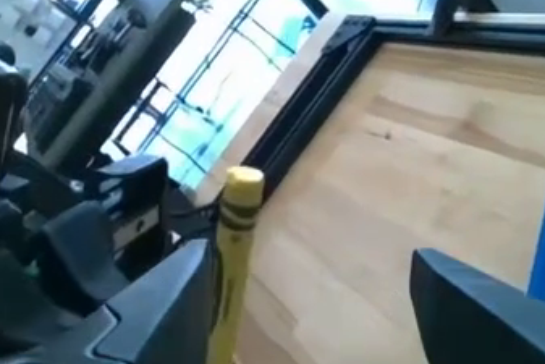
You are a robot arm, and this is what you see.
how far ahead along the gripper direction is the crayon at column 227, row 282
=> About 1.1 cm.
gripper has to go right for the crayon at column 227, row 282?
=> No.
